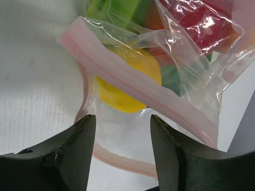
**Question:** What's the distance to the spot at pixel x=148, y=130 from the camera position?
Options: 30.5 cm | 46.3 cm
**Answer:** 30.5 cm

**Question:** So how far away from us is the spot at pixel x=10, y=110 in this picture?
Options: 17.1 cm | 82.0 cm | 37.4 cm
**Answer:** 17.1 cm

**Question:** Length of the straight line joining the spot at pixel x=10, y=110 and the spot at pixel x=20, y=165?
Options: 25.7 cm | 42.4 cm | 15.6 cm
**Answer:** 15.6 cm

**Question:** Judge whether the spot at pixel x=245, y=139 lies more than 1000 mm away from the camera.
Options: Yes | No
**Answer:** No

